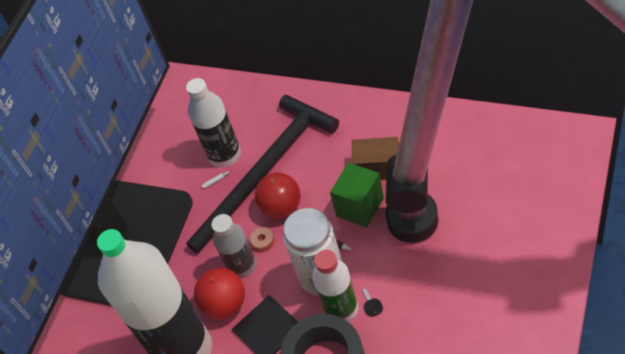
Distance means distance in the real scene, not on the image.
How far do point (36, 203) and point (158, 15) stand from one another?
30.03 inches

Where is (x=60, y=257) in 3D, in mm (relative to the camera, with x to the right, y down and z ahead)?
(-356, 113, 1287)

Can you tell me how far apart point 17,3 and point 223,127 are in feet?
2.60

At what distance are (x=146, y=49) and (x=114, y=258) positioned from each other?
0.45 m

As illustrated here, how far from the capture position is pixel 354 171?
139.1 cm

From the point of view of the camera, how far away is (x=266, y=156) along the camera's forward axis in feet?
4.90

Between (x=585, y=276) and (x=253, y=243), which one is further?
(x=253, y=243)

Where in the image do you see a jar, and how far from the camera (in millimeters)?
[308,243], 1245 millimeters

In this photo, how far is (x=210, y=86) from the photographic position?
1640mm

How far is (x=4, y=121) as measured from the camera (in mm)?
1126

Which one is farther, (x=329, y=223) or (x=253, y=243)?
(x=253, y=243)

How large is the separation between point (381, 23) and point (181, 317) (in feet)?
2.41

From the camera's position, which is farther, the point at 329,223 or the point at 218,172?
the point at 218,172

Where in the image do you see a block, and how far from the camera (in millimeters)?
(374,153), 1430 millimeters

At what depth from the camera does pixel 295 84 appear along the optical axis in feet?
5.28

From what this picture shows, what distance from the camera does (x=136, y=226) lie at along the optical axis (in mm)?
1477

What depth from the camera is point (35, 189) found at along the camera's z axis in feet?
3.96

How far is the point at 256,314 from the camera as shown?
4.434 feet

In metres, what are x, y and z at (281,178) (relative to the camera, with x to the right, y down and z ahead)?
(-0.048, 0.003, 1.413)
